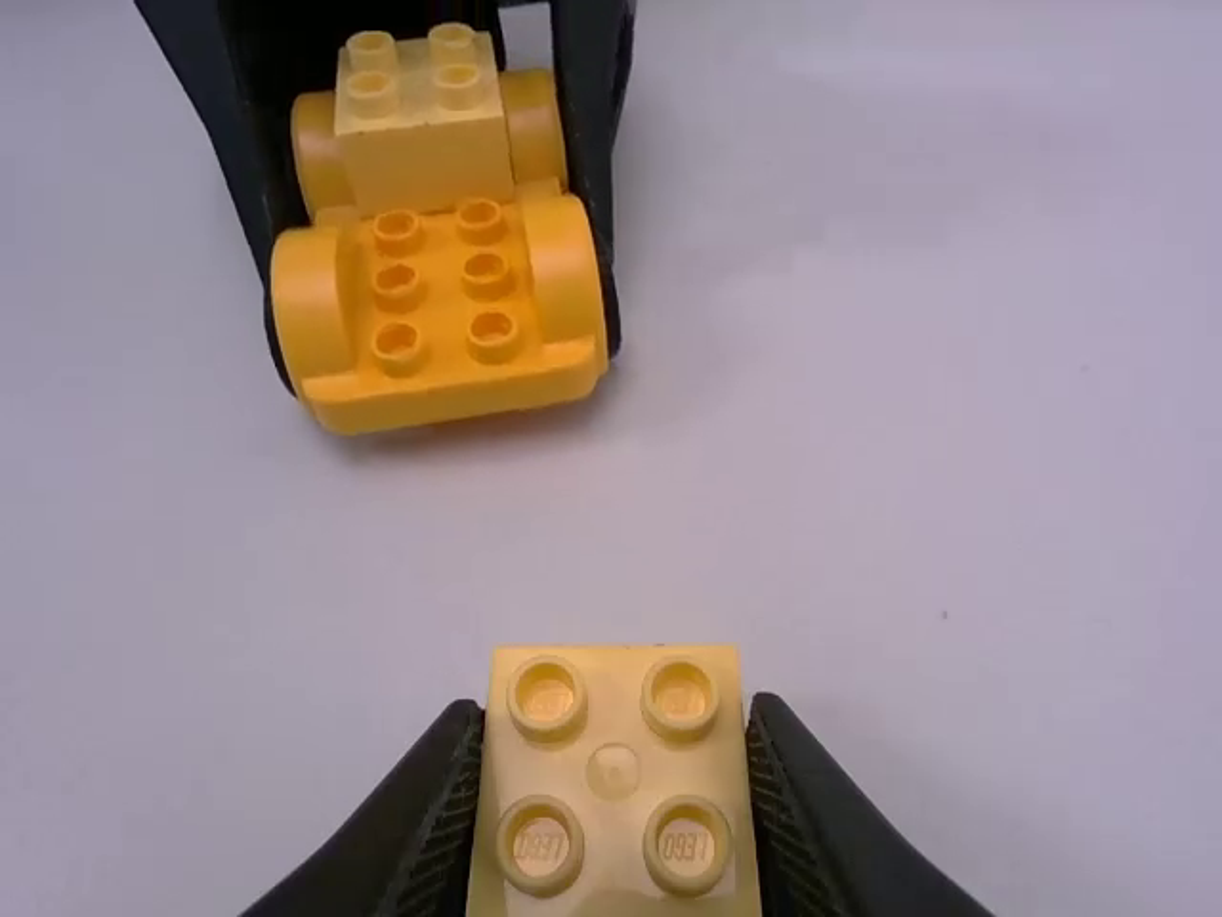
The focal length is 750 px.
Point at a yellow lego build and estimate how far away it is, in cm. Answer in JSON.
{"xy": [613, 782], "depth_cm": 8.8}
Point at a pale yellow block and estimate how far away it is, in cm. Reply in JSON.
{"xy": [422, 134], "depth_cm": 13.8}
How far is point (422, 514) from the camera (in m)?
0.136
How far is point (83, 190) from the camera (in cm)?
19.7
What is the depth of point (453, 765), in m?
0.078
